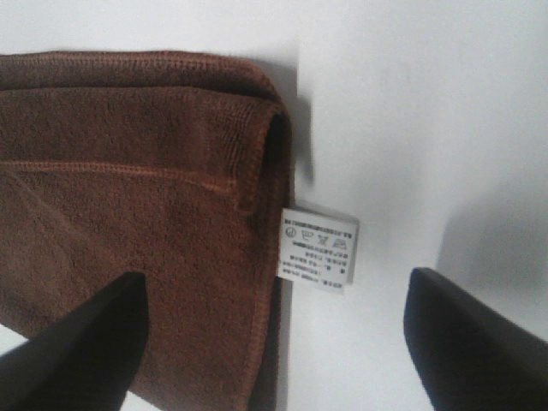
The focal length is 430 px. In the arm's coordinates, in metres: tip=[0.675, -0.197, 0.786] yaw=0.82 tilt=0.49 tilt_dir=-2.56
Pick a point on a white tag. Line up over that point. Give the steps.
White tag: at (317, 248)
Where the gripper would land: (304, 271)
Error right in the image: about 0.004 m
Error up in the image: about 0.009 m
Image right, in the arm's axes = (cos(yaw), sin(yaw)) = (cos(0.82), sin(0.82)) = (0.682, 0.731)
Image up, in the arm's axes = (-sin(yaw), cos(yaw)) = (-0.731, 0.682)
Move = error right * image right + error up * image up = 0.004 * (0.682, 0.731) + 0.009 * (-0.731, 0.682) = (-0.004, 0.009) m
Target = tip + move = (0.675, -0.197) + (-0.004, 0.009) = (0.671, -0.188) m
Distance to move = sqrt((-0.004)^2 + 0.009^2) = 0.010 m
Lined up already (within 0.02 m)? 0.010 < 0.02, so yes
